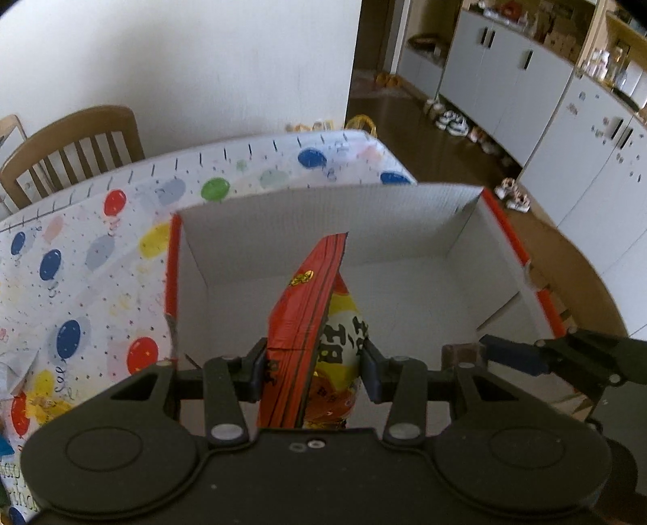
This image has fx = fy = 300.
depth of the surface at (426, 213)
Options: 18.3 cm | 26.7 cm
26.7 cm
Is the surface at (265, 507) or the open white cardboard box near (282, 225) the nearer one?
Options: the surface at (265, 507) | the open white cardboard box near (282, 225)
the surface at (265, 507)
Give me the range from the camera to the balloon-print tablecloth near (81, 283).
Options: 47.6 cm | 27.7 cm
27.7 cm
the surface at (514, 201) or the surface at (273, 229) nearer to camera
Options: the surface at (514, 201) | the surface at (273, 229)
the surface at (273, 229)
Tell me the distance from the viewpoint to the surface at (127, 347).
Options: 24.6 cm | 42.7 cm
24.6 cm
